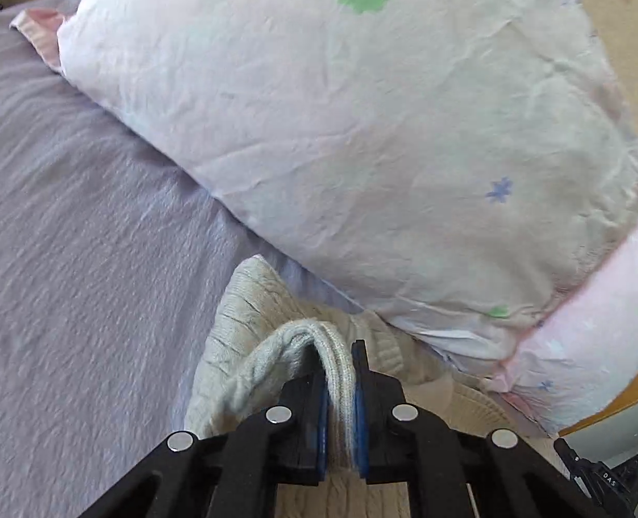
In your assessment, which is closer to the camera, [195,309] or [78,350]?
[78,350]

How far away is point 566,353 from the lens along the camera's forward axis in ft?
0.997

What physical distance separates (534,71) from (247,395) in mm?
221

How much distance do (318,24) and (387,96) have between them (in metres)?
0.047

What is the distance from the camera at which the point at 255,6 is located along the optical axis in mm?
107

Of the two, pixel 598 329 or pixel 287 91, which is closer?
pixel 287 91

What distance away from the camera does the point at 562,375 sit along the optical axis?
12.59 inches

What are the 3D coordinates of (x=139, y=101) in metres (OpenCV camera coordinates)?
(-0.099, -0.085, 0.139)

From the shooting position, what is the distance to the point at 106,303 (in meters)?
0.113

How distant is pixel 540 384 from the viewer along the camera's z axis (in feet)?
1.094

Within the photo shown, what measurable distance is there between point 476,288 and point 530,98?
5.37 inches

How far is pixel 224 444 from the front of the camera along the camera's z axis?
7.3cm

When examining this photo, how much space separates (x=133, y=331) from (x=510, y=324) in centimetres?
29.1

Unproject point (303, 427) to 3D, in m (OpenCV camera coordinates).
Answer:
(-0.005, 0.044, 0.076)

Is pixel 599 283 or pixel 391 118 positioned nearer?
pixel 391 118

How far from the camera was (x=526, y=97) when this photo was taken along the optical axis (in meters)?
0.140

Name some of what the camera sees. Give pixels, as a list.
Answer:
- cream cable-knit sweater [250, 328]
- lilac bed sheet [43, 245]

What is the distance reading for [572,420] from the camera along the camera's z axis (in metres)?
0.413
